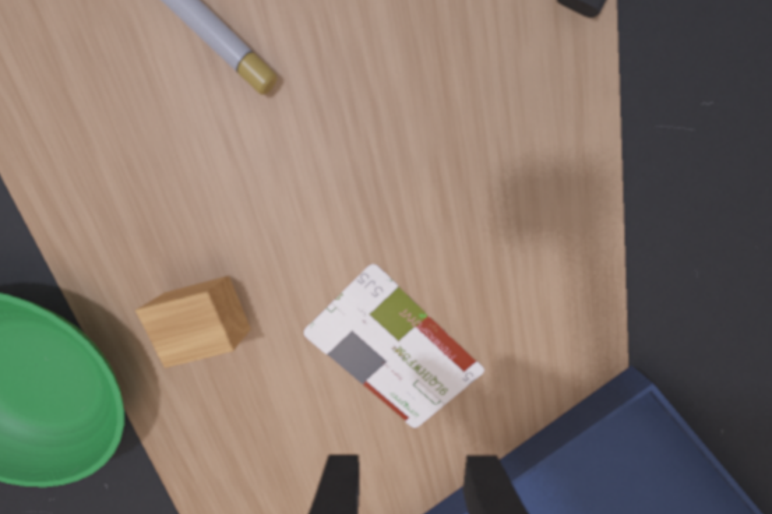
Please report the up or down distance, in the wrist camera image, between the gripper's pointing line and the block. Up by 18 millimeters.
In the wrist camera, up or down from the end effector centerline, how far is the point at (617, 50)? Up by 130 millimeters.
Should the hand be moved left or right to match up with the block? Left.
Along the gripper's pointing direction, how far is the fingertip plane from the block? 73 millimeters.
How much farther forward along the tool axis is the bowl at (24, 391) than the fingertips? 96 millimeters.
